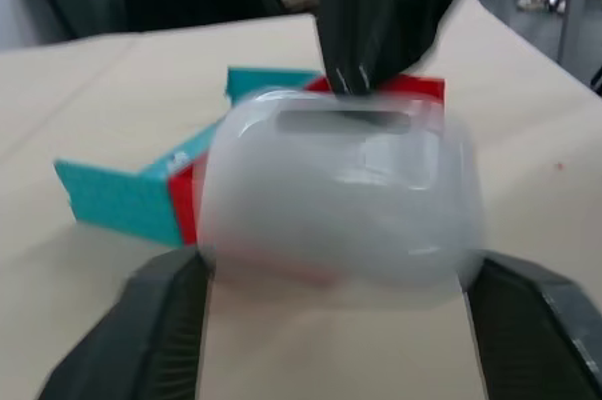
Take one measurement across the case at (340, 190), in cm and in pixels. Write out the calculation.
Actual size ≈ 3.5 cm
Opposite edges: (337, 278), (344, 97)
Apparent size = sqrt((344 - 337)^2 + (278 - 97)^2) = 181 px
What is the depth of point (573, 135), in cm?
31.9
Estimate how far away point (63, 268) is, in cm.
24.9
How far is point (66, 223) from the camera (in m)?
0.29
